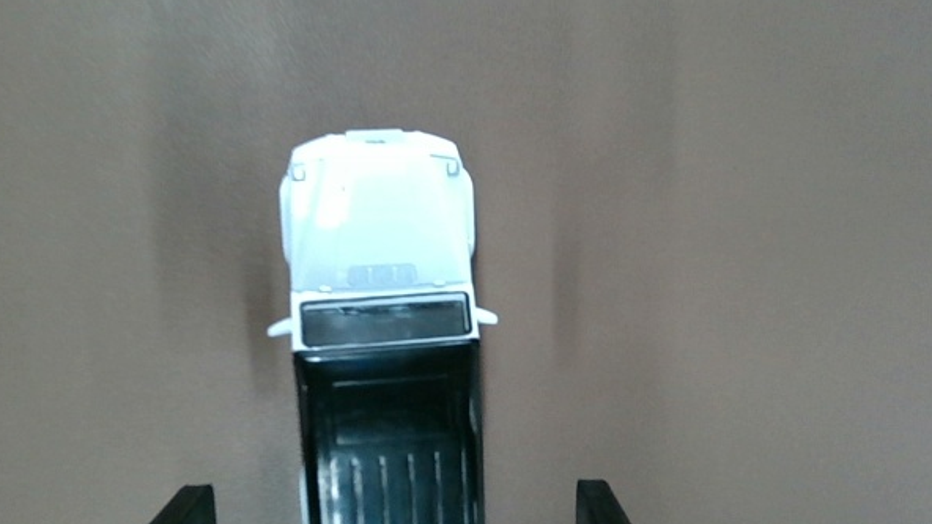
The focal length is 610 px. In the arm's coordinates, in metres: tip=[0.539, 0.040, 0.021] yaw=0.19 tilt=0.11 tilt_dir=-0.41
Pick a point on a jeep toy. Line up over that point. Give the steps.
Jeep toy: at (378, 235)
Going straight down, the gripper lands at: (399, 495)
Error right in the picture ≈ -0.004 m
Error up in the picture ≈ 0.071 m
Picture right, in the arm's axes = (cos(yaw), sin(yaw)) = (cos(0.19), sin(0.19)) = (0.982, 0.189)
Picture up, in the arm's axes = (-sin(yaw), cos(yaw)) = (-0.189, 0.982)
Move = error right · picture right + error up · picture up = -0.004 · (0.982, 0.189) + 0.071 · (-0.189, 0.982) = (-0.017, 0.069) m
New position = tip + move = (0.539, 0.040) + (-0.017, 0.069) = (0.522, 0.109) m
Length of the move = √((-0.017)² + 0.069²) = 0.071 m
Lined up before the move (within 0.02 m)? 0.071 ≥ 0.02, so no
